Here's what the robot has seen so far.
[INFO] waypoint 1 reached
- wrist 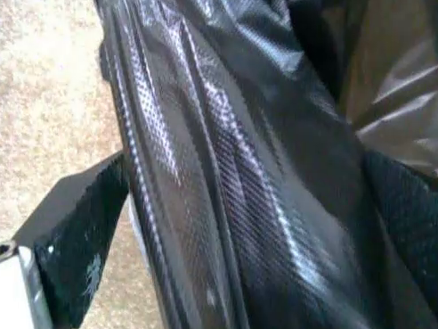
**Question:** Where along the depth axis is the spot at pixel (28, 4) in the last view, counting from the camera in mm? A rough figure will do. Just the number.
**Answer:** 383

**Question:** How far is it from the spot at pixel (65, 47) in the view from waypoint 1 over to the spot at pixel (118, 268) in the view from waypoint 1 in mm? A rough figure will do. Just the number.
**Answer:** 231

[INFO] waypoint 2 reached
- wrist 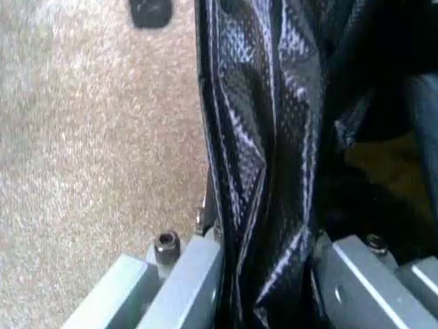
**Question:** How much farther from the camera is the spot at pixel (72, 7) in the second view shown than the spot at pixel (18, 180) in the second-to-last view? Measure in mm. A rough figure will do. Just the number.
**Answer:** 60

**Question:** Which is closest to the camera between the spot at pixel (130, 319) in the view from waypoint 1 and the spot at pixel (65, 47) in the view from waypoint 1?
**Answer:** spot at pixel (130, 319) in the view from waypoint 1

